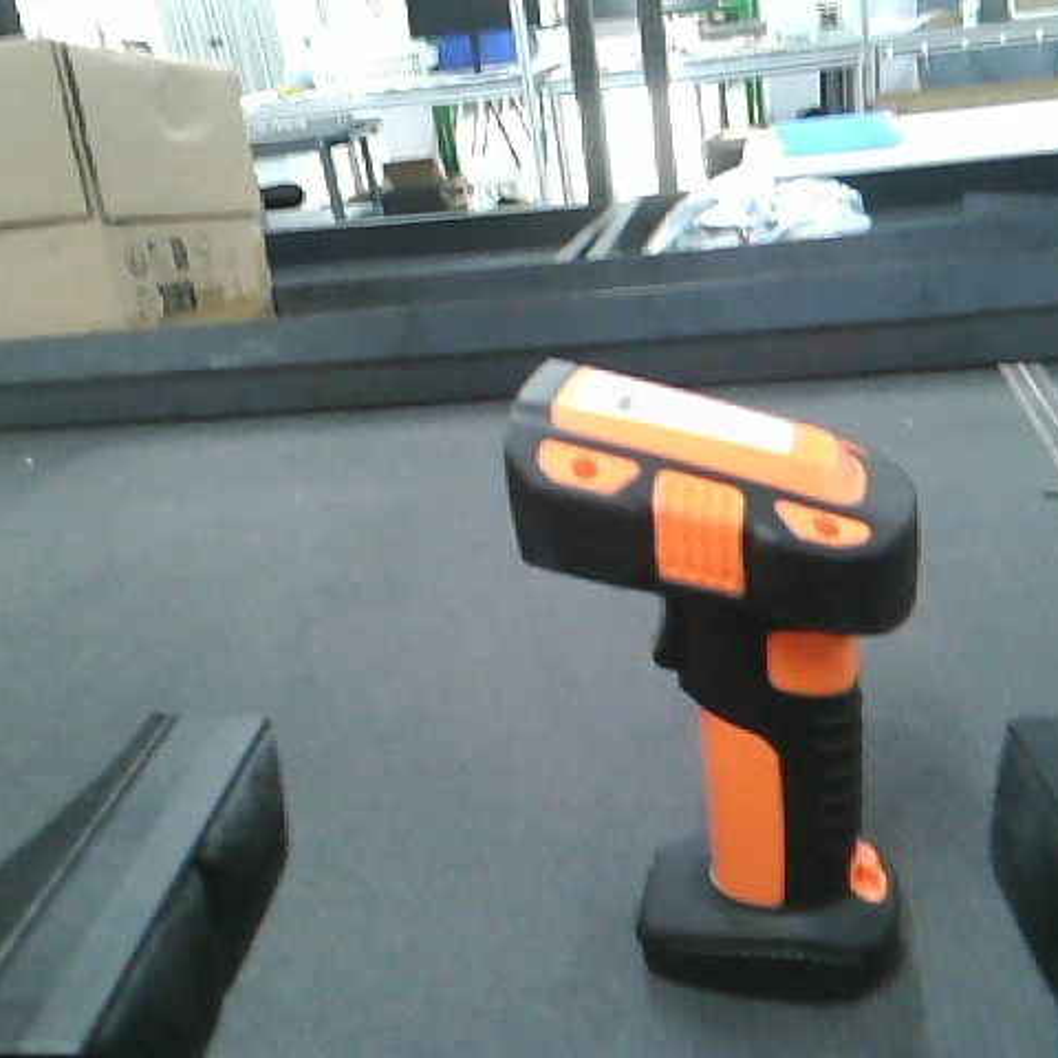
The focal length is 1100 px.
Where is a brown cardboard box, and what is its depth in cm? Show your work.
Position in the image: (93, 203)
Edges: (77, 48), (99, 330)
Span in the image = sqrt((99 - 77)^2 + (330 - 48)^2) = 283 px
True span ≈ 21.1 cm
Depth = focal length * true span / span in the image = 1100 * 21.1 / 283 = 82.0 cm
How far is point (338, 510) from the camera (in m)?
0.686
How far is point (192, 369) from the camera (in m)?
0.859
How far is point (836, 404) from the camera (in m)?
0.749
